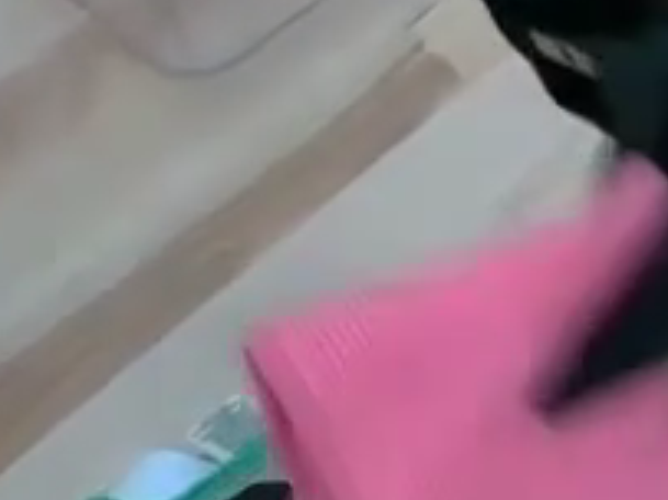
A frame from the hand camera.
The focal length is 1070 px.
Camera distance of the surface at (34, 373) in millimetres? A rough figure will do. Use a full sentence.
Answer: The scene depth at the surface at (34, 373) is 391 mm.
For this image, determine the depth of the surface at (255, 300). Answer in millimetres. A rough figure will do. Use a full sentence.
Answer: The distance between the camera and the surface at (255, 300) comes out to 403 mm.
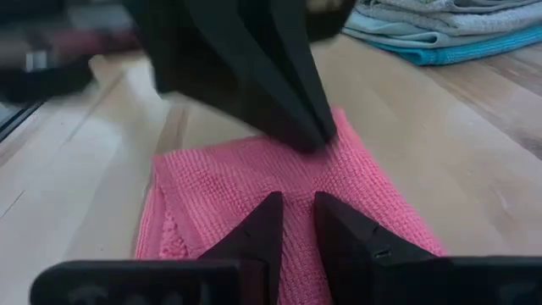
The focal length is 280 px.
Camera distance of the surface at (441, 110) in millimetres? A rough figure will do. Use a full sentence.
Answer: The scene depth at the surface at (441, 110) is 147 mm.
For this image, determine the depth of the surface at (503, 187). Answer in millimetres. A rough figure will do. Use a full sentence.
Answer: The distance between the camera and the surface at (503, 187) comes out to 104 mm.
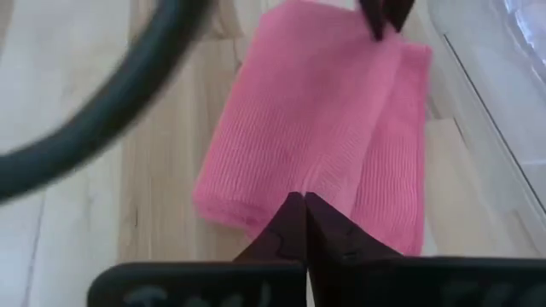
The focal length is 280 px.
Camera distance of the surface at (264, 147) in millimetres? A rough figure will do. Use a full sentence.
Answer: The scene depth at the surface at (264, 147) is 151 mm.
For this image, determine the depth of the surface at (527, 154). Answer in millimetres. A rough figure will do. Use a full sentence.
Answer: The distance between the camera and the surface at (527, 154) comes out to 171 mm.
